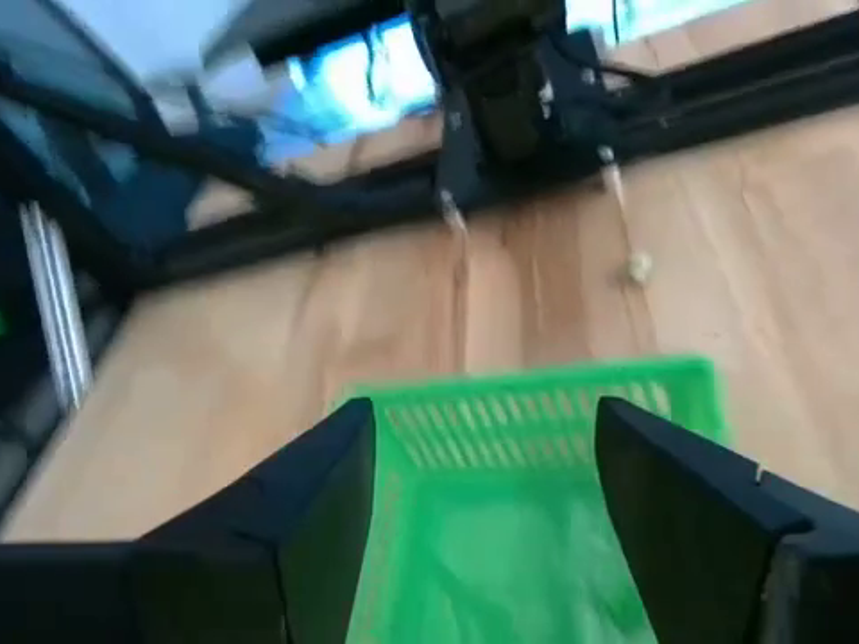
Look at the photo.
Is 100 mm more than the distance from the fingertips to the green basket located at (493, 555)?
no
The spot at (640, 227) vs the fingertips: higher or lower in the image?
higher
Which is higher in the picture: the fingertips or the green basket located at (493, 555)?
the fingertips
